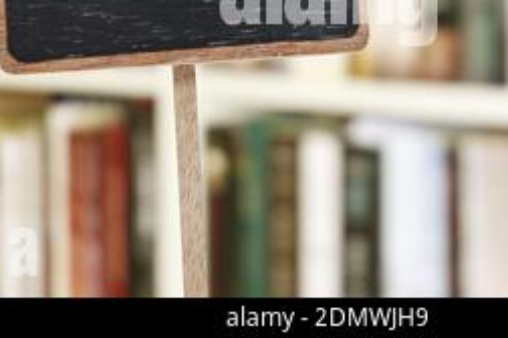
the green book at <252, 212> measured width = 0.03 meters
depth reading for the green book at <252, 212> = 1.43 meters
